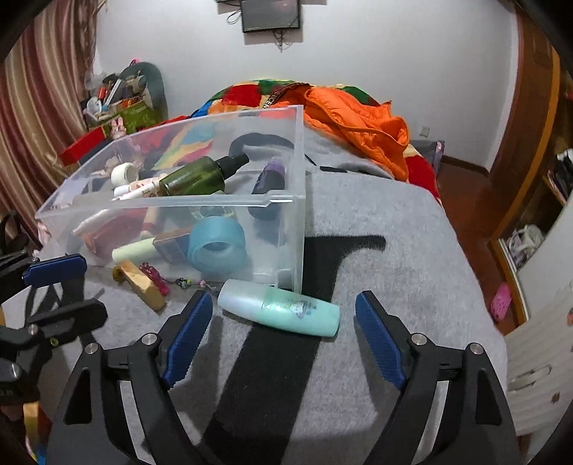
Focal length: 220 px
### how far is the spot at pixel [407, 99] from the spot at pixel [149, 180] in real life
1842 mm

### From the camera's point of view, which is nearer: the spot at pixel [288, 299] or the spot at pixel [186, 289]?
the spot at pixel [288, 299]

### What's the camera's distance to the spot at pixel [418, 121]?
1379 mm

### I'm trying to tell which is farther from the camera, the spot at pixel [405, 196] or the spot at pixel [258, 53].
the spot at pixel [258, 53]

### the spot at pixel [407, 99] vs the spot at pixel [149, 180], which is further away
the spot at pixel [407, 99]

